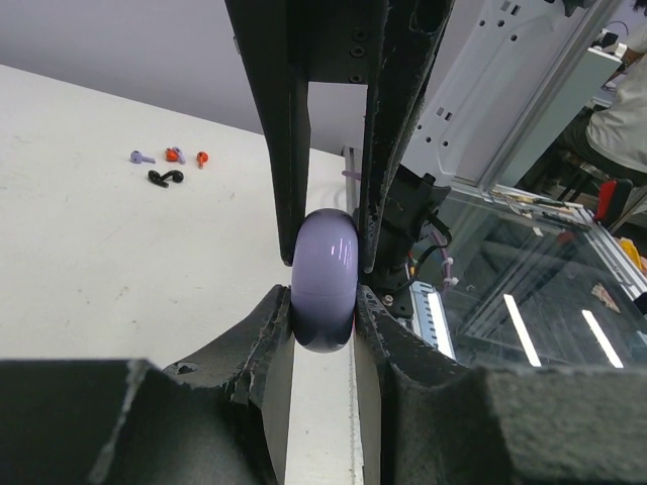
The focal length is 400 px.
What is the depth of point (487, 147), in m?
0.755
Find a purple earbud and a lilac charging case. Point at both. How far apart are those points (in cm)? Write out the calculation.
Purple earbud: at (135, 157), depth ≈ 53.9 cm
Lilac charging case: at (325, 265), depth ≈ 11.8 cm
Difference in the image plane ≈ 28.7 cm
Depth difference = 53.9 − 11.8 = 42.1 cm
Distance = √(difference in the image plane² + depth difference²) = √(28.7² + 42.1²) = 51.0 cm
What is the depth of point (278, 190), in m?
0.124
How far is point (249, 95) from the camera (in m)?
0.708
